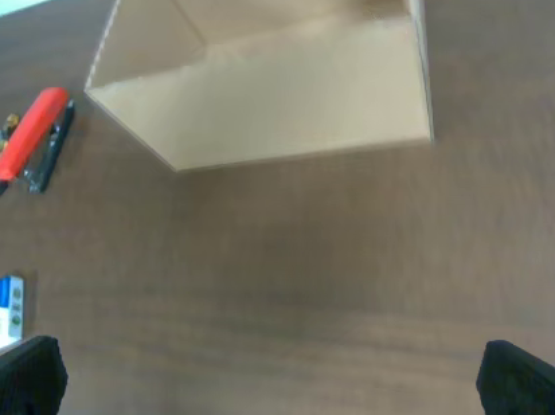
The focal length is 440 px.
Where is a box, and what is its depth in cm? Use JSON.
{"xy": [260, 65], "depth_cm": 23.2}
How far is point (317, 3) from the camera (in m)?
0.343
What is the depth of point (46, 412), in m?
0.088
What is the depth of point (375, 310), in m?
0.243
